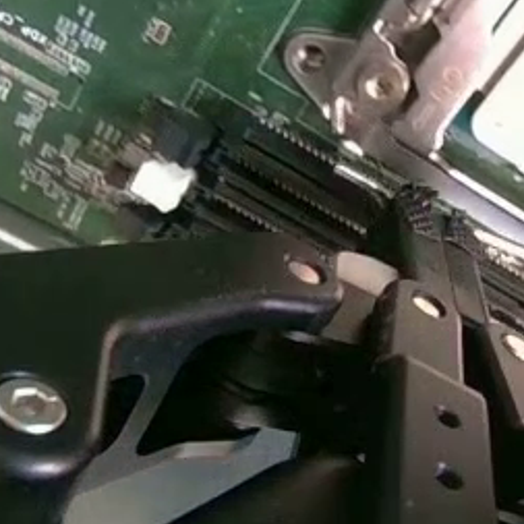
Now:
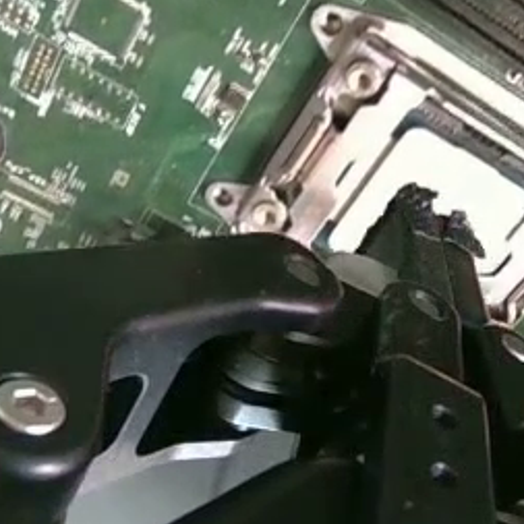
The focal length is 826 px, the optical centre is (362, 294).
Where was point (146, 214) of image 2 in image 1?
[194, 90]
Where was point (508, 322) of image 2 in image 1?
out of view
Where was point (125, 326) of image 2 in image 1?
on the gripper
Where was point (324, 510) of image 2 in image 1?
on the gripper
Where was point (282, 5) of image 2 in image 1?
out of view
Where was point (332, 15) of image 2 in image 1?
out of view
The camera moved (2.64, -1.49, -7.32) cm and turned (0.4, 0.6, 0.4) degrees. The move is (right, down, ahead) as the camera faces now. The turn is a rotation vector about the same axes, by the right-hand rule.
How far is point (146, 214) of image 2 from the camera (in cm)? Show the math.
Same point in image 1: (194, 90)
Lens distortion: small
Corrected for the turn = (194, 90) rotated by (-0.4, -0.6, -0.4) degrees = (184, 97)
Shift in y = 97 - 214 = -117 px
Pixels from centre = 97 - 294 = -197 px
Depth = (focal length × move down - pixels from centre × move ahead) / shift = (826 × (-1.49) - (-197) × (-7.32)) / (-117) = (-1230.74 - 1442.04) / (-117) = -2672.78 / (-117) = 22.8 cm
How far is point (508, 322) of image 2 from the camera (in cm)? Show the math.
Same point in image 1: out of view, so can't triangulate
Depth by eye ≈ 23.5 cm
